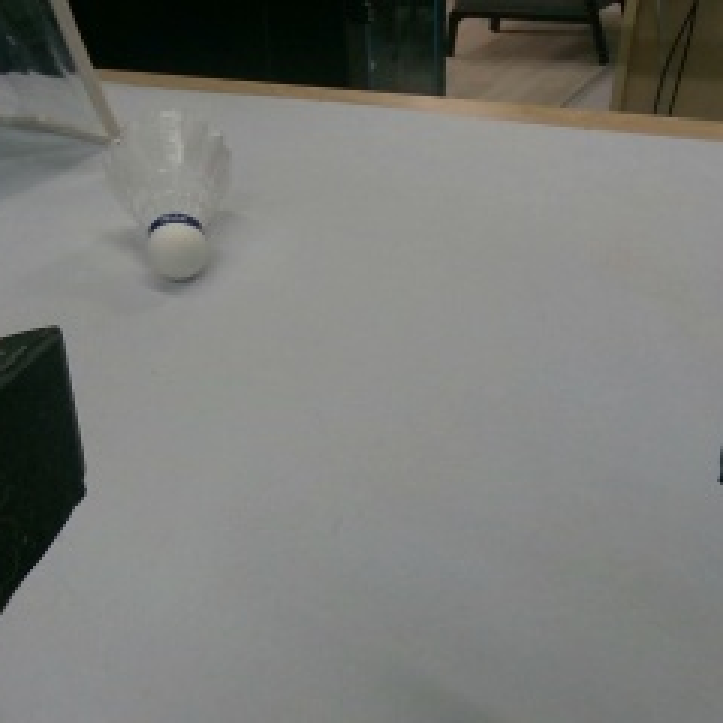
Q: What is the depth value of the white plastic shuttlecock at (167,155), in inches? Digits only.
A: 12.0
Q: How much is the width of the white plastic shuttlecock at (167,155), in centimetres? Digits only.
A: 5.3
